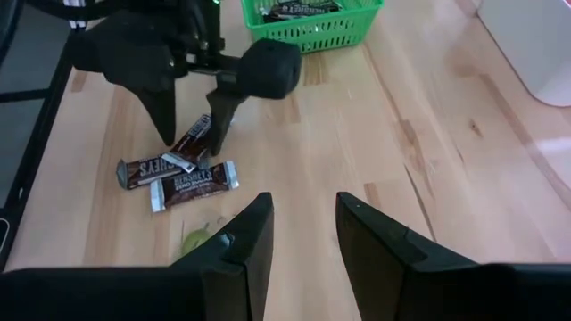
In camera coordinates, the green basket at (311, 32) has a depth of 32.4 cm.
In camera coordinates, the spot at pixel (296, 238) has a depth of 24.6 cm.
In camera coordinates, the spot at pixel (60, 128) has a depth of 31.7 cm.
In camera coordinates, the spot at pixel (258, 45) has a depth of 22.7 cm.
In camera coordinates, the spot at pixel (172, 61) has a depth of 18.1 cm.
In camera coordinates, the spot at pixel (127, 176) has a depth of 27.4 cm.
